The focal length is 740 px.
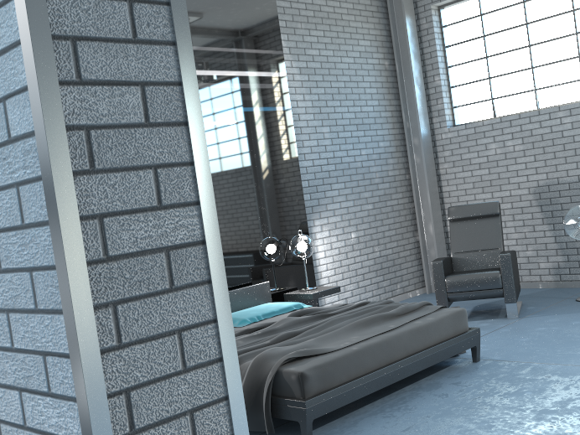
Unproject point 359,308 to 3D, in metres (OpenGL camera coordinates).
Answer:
(0.55, -0.71, -5.85)

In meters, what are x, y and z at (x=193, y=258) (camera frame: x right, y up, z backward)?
(-0.17, -0.07, -1.33)

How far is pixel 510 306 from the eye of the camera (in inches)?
275

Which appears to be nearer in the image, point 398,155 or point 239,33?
point 239,33

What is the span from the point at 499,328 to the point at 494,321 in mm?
329

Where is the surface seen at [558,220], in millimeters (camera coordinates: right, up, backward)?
(2984, -28, -8234)

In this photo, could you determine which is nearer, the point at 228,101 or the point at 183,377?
the point at 183,377

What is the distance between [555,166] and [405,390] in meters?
4.12

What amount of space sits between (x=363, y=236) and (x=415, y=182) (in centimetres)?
114

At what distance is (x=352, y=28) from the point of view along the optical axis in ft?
28.8

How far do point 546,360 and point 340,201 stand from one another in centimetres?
351

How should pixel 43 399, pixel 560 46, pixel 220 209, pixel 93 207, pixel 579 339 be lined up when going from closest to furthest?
pixel 93 207
pixel 43 399
pixel 579 339
pixel 220 209
pixel 560 46

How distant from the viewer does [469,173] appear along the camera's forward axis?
895 cm

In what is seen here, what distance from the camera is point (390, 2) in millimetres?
9157

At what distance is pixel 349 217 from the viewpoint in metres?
8.46

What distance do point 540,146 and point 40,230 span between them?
7812 mm

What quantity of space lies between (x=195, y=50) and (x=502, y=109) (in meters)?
3.87

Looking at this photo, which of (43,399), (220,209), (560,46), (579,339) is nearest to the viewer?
(43,399)

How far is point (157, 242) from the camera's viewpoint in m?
1.28

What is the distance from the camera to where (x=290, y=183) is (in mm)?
7637

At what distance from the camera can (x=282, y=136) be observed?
25.0ft

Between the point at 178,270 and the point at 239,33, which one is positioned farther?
the point at 239,33

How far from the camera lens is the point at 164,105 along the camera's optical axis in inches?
51.6
